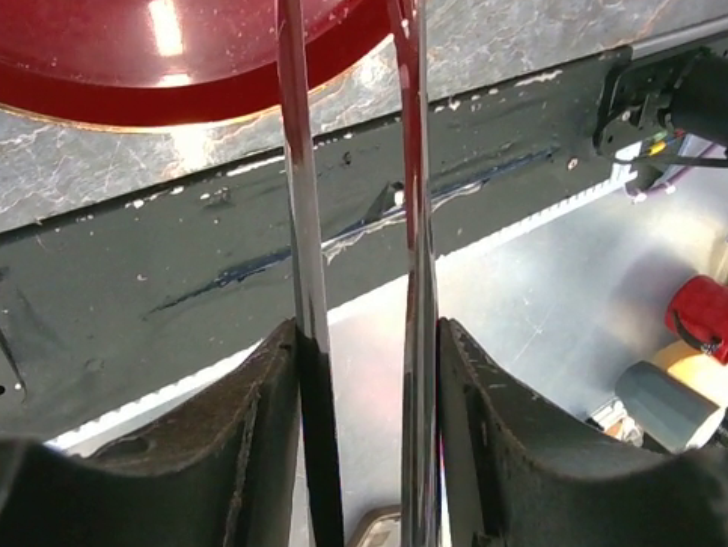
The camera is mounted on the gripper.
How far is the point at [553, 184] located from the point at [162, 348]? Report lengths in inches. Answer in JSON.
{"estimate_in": 12.1}
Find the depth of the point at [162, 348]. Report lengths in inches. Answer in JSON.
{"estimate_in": 12.5}
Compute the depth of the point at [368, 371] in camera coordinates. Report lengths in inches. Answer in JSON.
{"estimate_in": 17.3}
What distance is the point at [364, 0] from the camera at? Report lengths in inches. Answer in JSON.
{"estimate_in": 10.8}
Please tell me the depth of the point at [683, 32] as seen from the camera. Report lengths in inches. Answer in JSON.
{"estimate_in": 17.7}
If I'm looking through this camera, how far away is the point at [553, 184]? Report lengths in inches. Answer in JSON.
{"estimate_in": 17.7}
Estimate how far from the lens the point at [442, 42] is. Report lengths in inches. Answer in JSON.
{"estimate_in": 12.7}
